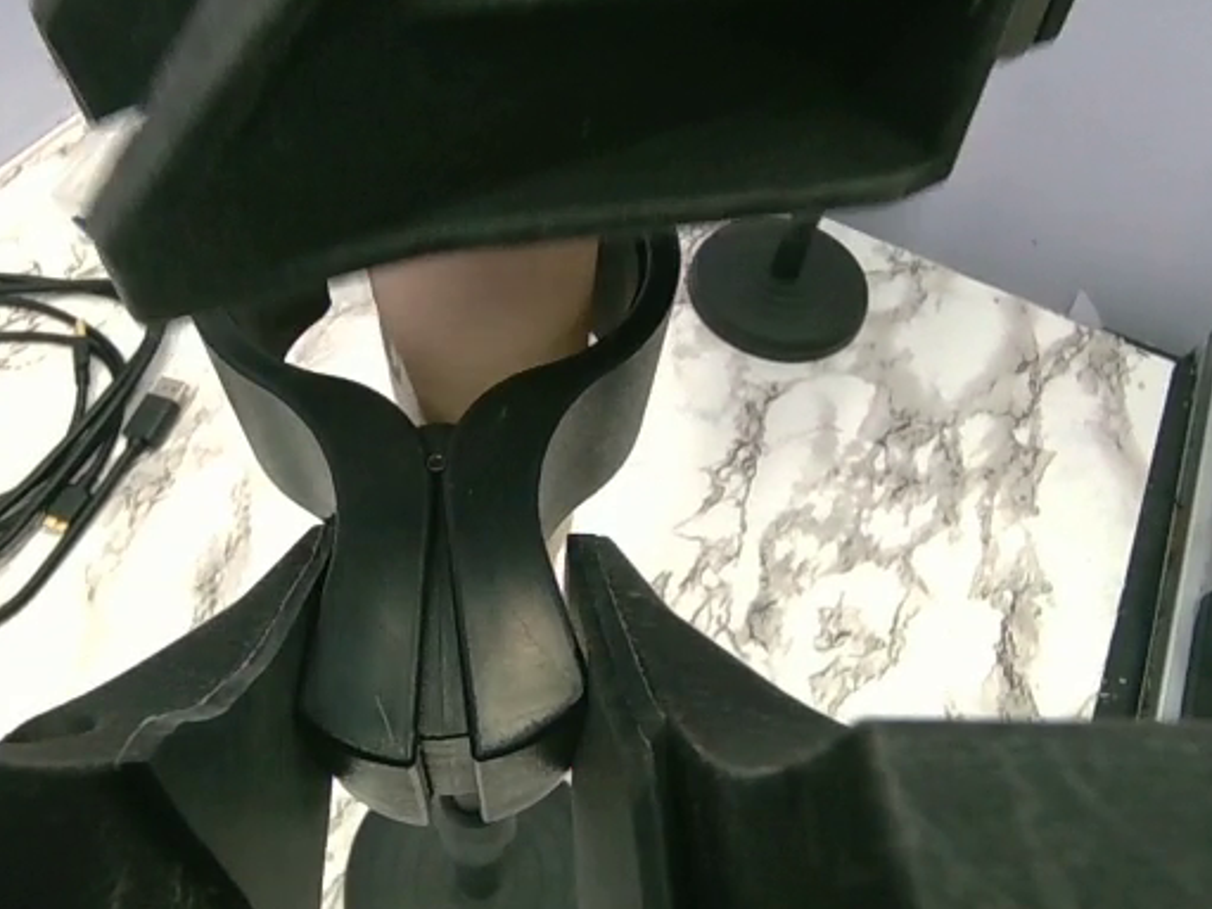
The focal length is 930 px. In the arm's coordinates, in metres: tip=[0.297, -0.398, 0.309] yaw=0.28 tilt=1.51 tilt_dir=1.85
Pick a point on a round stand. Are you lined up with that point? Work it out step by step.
Round stand: pixel (458, 905)
Where the gripper would land if it went straight down: (469, 558)
Offset right in the picture ≈ -0.003 m
Offset up in the picture ≈ -0.004 m
Picture right, in the arm's axes = (cos(yaw), sin(yaw)) = (cos(0.28), sin(0.28)) = (0.961, 0.276)
Picture up, in the arm's axes = (-sin(yaw), cos(yaw)) = (-0.276, 0.961)
Move = offset right × picture right + offset up × picture up = -0.003 × (0.961, 0.276) + (-0.004) × (-0.276, 0.961) = (-0.002, -0.005) m
Goal = tip + move = (0.297, -0.398) + (-0.002, -0.005) = (0.295, -0.403) m
Length of the move = √((-0.002)² + (-0.005)²) = 0.005 m
Lined up (within 0.02 m)? 0.005 < 0.02, so yes
